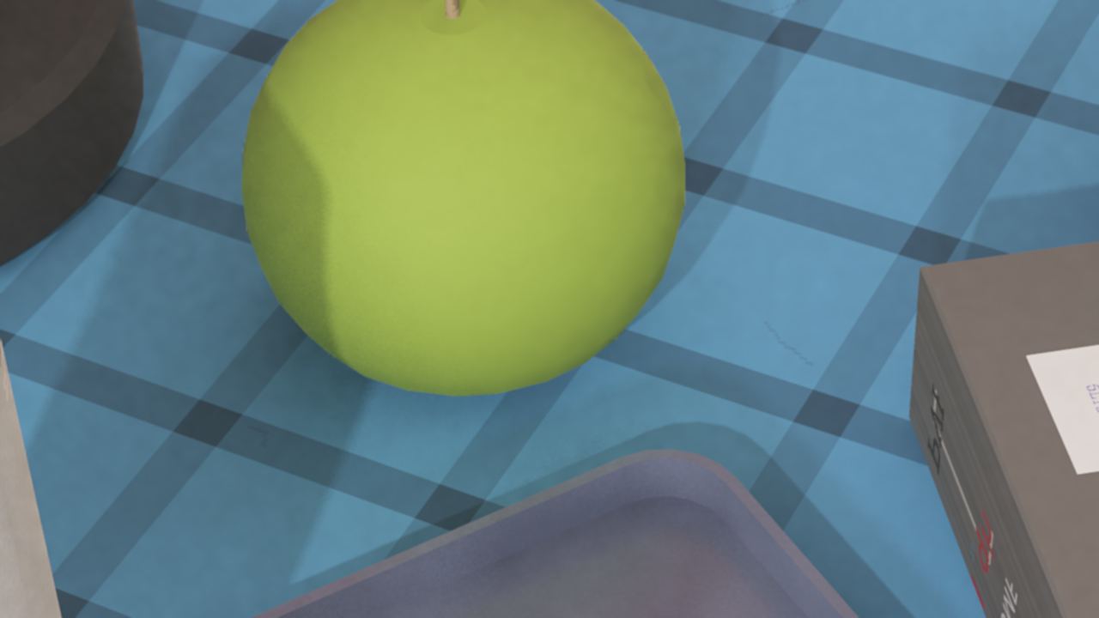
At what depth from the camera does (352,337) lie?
51.8 cm

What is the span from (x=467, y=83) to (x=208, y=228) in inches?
4.11

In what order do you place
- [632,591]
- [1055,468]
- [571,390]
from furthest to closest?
[571,390] > [632,591] > [1055,468]

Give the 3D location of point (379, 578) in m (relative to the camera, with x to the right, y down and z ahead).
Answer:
(-0.029, 0.046, 0.502)

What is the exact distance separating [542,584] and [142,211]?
0.441 ft

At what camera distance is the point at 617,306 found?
0.521 meters

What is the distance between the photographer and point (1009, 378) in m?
0.494

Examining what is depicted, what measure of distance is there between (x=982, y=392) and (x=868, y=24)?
15.9 cm

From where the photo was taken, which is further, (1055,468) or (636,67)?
(636,67)

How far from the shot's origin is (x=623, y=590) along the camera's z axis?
509 millimetres

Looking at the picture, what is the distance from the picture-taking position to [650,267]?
0.523m

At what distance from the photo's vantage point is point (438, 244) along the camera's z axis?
0.500 meters

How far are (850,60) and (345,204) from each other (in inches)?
6.25

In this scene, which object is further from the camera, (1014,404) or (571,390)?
(571,390)

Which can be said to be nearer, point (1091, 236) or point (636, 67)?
point (636, 67)

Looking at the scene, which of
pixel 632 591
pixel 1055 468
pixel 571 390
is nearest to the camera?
pixel 1055 468

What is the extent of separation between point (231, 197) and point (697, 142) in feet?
0.317

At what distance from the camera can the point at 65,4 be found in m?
0.587

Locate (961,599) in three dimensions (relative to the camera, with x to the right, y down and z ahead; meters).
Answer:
(0.072, 0.051, 0.509)

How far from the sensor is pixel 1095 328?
50.2cm

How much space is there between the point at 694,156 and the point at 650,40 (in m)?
0.040

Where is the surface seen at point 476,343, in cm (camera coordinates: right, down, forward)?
(-1.3, 0.6, 51.2)

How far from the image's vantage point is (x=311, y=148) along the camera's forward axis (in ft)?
1.666
